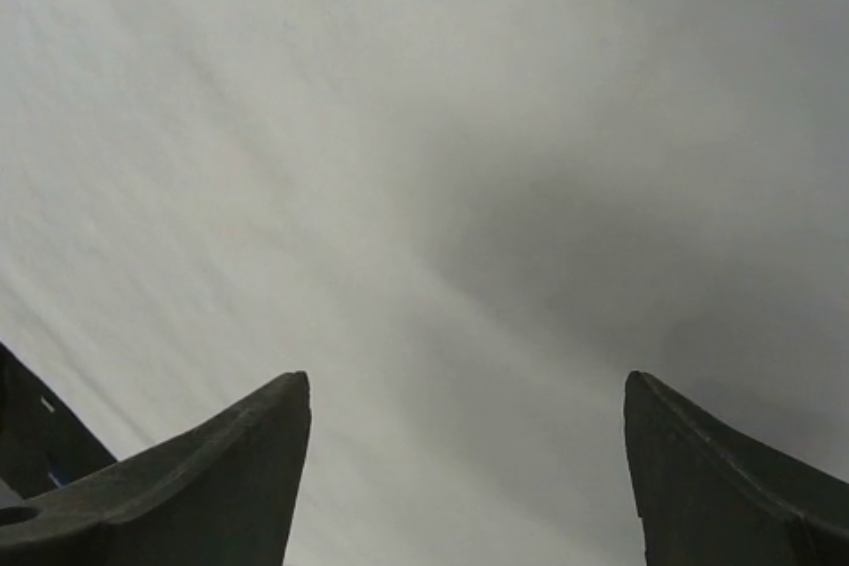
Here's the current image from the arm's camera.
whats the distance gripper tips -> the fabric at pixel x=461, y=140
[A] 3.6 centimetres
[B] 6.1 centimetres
[B]
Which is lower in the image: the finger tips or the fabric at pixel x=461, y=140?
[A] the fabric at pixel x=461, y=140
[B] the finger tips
[B]
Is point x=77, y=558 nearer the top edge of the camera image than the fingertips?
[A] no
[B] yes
[A]
